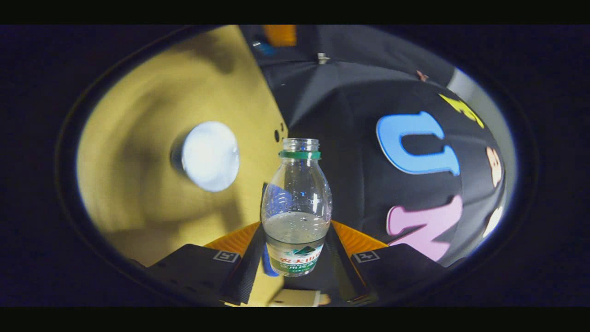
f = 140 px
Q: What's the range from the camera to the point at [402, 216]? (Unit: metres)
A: 0.316 m from the camera.
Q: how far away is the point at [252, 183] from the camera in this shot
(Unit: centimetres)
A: Estimated at 27.8 cm.
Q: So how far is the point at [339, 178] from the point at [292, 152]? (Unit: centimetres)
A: About 37.2 cm apart.
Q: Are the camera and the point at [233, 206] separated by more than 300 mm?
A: Nope.
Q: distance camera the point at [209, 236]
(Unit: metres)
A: Roughly 0.140 m from the viewpoint.
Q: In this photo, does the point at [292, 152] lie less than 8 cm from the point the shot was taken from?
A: Nope.
